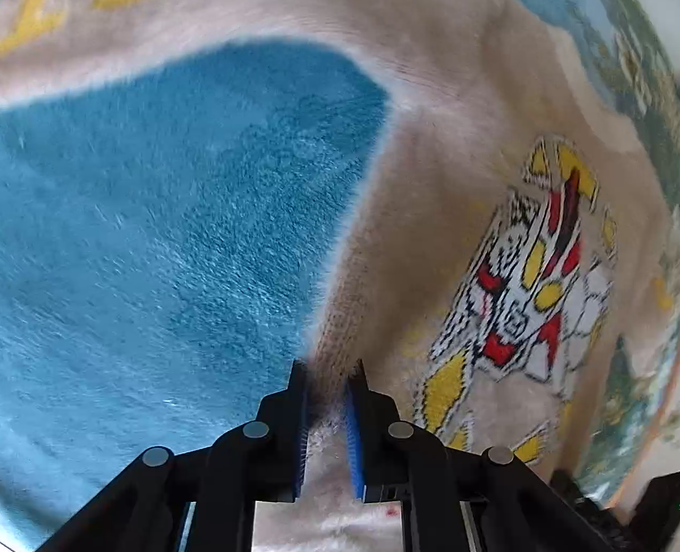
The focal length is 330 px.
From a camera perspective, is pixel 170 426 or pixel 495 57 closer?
pixel 170 426

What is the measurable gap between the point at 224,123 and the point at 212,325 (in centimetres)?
8.2

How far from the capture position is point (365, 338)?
13.0cm

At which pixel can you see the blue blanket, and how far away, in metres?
(104,252), 0.107 metres

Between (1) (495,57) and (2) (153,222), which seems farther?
(1) (495,57)

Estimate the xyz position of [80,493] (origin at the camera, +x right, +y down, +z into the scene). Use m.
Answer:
(-0.142, 0.123, 0.108)

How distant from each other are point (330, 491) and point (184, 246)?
12.2 centimetres

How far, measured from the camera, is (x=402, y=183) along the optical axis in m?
0.133

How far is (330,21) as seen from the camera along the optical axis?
121 millimetres

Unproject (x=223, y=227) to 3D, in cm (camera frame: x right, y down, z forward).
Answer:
(-4.5, -1.9, 12.2)

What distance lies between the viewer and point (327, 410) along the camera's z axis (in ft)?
0.411

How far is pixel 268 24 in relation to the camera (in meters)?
0.115

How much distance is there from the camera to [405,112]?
13.3cm

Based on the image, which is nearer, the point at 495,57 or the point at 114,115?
the point at 114,115

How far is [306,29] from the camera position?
119 millimetres

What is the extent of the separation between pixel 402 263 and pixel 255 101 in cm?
9.1

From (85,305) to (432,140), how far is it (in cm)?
16.8

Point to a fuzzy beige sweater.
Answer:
[450,130]

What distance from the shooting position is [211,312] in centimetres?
12.0
